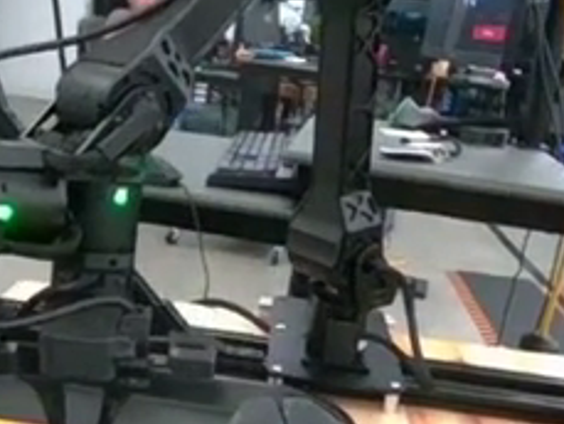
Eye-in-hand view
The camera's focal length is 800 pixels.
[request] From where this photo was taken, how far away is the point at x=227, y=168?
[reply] 50.5in
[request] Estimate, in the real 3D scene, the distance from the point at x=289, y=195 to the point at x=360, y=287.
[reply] 21.5in
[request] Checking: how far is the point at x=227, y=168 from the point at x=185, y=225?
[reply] 4.9in
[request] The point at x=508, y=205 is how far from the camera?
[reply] 46.3in
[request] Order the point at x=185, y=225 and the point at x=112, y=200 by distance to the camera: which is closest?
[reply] The point at x=112, y=200
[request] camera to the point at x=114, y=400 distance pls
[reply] 22.0in
